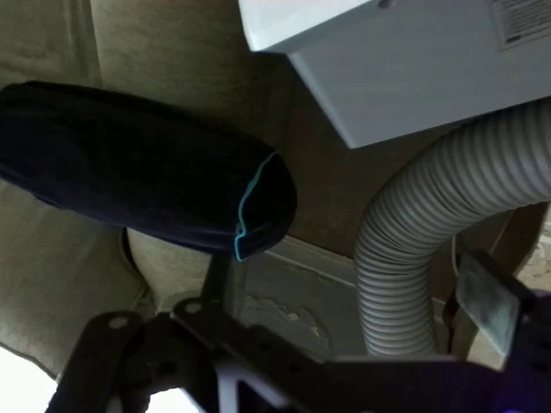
What distance separates the pencil case at column 135, row 170 from the camera? Roughly is fine.
=> 479 millimeters
What distance separates the spot at column 310, row 132 from the camera? Roughly is fine.
=> 1295 millimeters
What distance separates the spot at column 21, row 307 from the camera? Roughly is fine.
=> 736 millimeters
What distance separates the spot at column 402, row 155 from the camera? Roughly is fine.
=> 1230 millimeters
